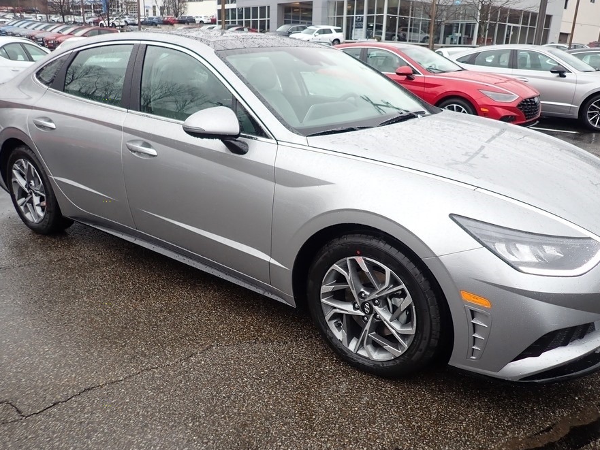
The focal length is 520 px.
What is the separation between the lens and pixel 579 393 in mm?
2433

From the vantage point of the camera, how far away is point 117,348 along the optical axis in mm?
2817

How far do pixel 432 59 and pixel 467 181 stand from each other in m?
7.52

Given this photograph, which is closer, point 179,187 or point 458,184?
point 458,184

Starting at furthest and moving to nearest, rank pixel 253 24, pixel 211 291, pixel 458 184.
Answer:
pixel 253 24 → pixel 211 291 → pixel 458 184

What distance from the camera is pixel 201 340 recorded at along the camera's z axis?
9.50 ft

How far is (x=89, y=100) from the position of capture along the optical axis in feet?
11.8

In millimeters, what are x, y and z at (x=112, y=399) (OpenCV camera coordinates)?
(-871, 809, 2423)

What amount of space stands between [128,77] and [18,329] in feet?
5.51

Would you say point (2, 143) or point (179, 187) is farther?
point (2, 143)

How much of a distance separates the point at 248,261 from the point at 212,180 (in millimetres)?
489

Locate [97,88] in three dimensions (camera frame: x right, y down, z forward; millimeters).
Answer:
(-1400, -945, 3604)

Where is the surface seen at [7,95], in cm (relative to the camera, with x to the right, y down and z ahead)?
(-234, -103, 420)

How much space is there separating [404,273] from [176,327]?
1.46 m

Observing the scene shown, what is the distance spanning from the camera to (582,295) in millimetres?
1980

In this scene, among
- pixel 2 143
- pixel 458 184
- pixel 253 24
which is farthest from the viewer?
pixel 253 24

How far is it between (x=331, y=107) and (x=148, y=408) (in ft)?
6.25

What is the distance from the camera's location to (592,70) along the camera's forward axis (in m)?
9.66

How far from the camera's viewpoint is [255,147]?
2710 mm

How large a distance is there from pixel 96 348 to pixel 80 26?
34.4 meters

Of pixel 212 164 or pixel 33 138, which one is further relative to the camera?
pixel 33 138

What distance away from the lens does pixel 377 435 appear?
219 cm

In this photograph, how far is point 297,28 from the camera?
126 ft
